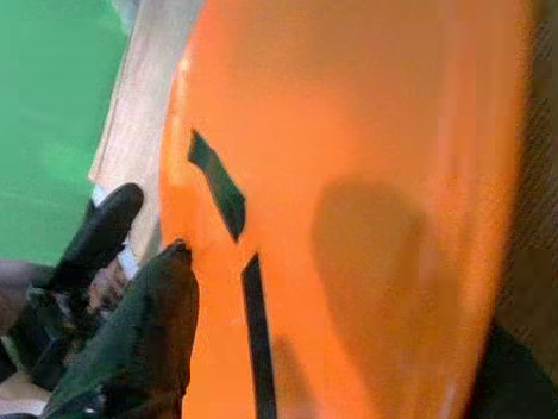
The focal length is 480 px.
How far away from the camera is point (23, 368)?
22.2 centimetres

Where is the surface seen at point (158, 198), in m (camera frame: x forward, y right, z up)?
(0.288, -0.073, 0.007)

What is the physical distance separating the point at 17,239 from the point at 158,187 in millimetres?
214

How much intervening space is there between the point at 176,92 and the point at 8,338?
15.7 centimetres

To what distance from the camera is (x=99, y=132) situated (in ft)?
1.30

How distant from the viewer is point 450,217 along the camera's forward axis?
0.08 meters

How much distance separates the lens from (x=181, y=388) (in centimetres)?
7.1

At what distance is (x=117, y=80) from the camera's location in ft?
1.21

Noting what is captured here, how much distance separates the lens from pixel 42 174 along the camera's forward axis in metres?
0.40

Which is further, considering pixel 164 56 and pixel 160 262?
pixel 164 56

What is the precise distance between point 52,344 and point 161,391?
190 millimetres

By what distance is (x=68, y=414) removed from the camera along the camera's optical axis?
0.06 meters

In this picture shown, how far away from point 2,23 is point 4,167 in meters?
0.11

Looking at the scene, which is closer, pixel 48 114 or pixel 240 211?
pixel 240 211

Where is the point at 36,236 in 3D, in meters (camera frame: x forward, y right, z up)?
(0.425, -0.222, -0.024)

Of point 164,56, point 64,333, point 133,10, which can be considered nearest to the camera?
point 64,333

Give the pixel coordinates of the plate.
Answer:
(367,185)

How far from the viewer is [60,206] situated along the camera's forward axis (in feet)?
1.37
